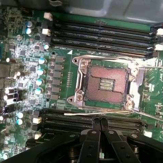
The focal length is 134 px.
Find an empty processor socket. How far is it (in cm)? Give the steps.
Location: (105, 82)
Endpoints: (86, 82), (127, 86)
Apparent size = √((127 - 86)² + (86 - 82)²) = 41 px
Real size ≈ 5.7 cm
Distance = focal length × real size / apparent size = 134 × 5.7 / 41 = 18.6 cm
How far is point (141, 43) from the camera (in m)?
0.186
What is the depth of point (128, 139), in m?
0.098
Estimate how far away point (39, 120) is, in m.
0.173
